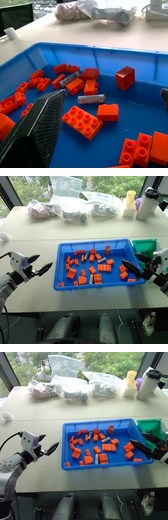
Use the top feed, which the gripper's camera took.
Does the bricks at pixel x=82, y=122 stretch wider than 60 mm? Answer yes or no. -> no
How far away does the bricks at pixel x=82, y=122 sit from the point where this was shot? Roughly is fine. -> The bricks at pixel x=82, y=122 sit about 199 mm away.
